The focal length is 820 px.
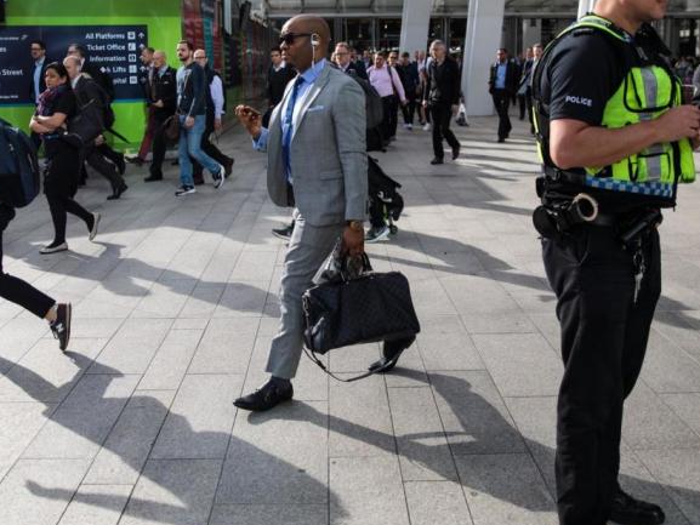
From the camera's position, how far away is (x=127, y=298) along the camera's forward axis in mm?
5865

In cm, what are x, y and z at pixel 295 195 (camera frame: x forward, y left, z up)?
(380, 26, 31)

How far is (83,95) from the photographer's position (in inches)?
356

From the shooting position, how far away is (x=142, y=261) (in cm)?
695

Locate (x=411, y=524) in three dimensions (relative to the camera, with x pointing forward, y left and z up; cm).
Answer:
(297, -22, -93)

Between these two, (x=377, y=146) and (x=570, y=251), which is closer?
(x=570, y=251)

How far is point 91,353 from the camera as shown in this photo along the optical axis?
4.78 meters

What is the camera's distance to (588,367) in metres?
2.54

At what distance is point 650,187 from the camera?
2.50 metres

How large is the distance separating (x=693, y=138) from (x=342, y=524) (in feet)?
5.76

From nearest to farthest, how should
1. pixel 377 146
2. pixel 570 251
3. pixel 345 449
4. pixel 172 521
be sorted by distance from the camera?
pixel 570 251, pixel 172 521, pixel 345 449, pixel 377 146

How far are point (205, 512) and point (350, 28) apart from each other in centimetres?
3293

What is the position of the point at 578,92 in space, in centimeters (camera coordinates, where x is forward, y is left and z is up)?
(235, -66, 49)

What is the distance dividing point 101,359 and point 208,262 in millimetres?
2271

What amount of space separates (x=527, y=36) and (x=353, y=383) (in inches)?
1100

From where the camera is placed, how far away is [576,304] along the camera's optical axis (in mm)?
2531

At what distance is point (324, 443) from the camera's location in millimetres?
3597

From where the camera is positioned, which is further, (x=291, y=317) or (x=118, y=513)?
(x=291, y=317)

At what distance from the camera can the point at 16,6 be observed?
1220 centimetres

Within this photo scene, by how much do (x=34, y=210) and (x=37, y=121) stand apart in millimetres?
2686

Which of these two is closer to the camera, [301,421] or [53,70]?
[301,421]

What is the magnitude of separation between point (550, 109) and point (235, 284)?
4.05 metres

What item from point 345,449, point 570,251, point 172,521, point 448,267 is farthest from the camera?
point 448,267
